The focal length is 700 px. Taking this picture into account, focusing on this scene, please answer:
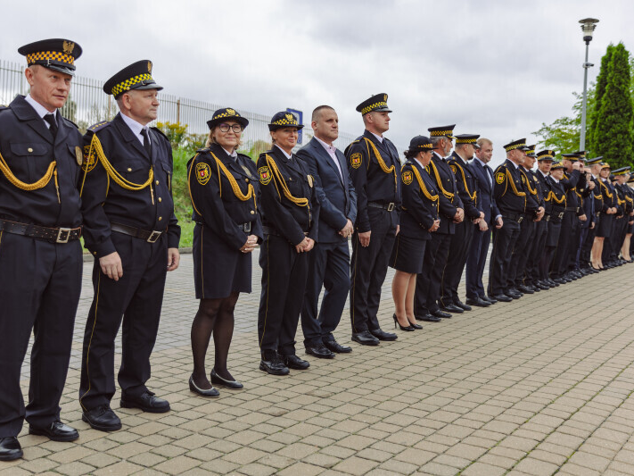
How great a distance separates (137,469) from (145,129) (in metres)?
2.09

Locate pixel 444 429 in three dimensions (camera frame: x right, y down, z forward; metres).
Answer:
(0.80, 1.20, 4.41)

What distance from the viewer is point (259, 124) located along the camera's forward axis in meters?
24.8

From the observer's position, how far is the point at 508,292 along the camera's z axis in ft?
34.8

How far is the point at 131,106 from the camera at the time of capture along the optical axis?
14.5 feet

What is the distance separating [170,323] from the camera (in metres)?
7.57

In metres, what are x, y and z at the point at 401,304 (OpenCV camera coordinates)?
(0.93, 0.73, 7.74)

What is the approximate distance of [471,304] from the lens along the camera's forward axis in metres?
9.90

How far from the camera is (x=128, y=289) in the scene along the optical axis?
434 cm

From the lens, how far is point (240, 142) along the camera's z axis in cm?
540

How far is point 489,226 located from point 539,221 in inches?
63.6

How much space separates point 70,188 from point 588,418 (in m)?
3.63

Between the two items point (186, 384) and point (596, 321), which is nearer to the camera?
point (186, 384)

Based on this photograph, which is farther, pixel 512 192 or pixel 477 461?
pixel 512 192

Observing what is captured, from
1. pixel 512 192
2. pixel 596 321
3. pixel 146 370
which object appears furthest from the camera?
pixel 512 192

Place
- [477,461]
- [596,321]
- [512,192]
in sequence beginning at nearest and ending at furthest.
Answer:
[477,461] < [596,321] < [512,192]

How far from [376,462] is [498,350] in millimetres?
3373

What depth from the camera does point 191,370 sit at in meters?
5.72

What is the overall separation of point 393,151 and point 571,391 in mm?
2986

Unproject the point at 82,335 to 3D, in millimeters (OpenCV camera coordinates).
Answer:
(-2277, 944, 6831)

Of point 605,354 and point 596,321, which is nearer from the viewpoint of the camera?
point 605,354

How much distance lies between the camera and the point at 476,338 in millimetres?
7417

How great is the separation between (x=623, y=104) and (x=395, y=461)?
28.4 meters
